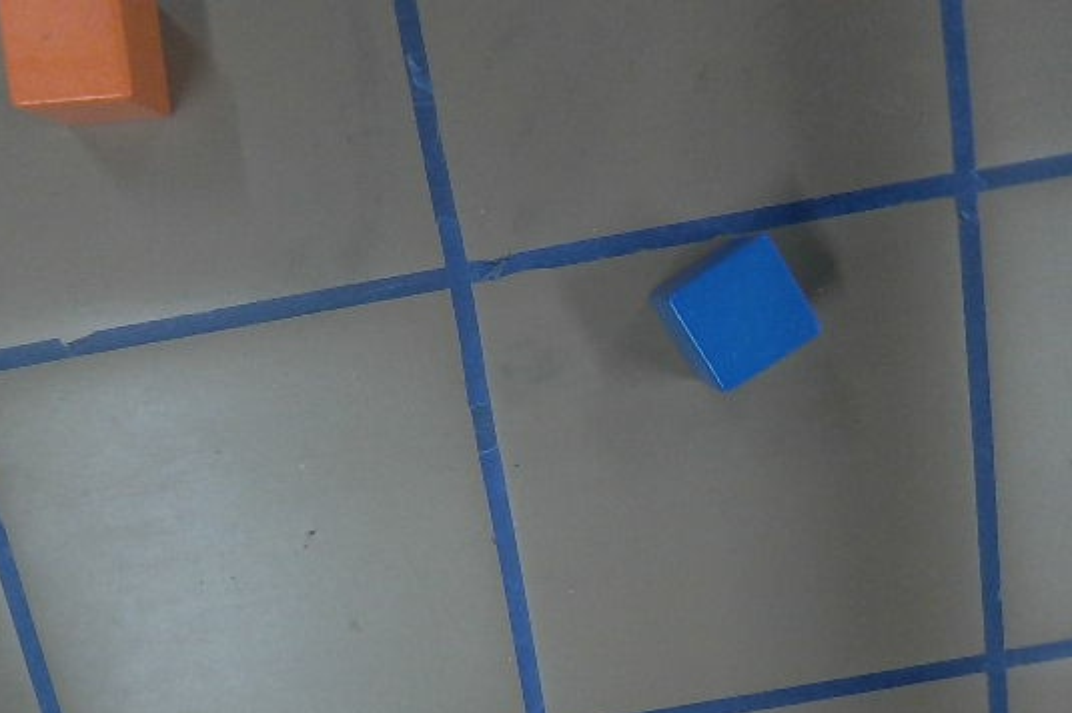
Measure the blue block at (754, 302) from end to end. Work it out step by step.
Actual size: about 5.4 cm
Edge pixels: (679, 347), (795, 278)
Apparent size = sqrt((795 - 679)^2 + (347 - 278)^2) = 135 px
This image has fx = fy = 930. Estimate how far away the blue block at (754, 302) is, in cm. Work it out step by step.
Distance = focal length * actual size / apparent size = 930 * 5.4 / 135 = 37.2 cm
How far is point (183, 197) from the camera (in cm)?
42.7
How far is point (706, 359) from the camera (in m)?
0.395
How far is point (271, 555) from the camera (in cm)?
46.4
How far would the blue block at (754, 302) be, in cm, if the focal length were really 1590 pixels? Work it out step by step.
Distance = focal length * actual size / apparent size = 1590 * 5.4 / 135 = 63.6 cm
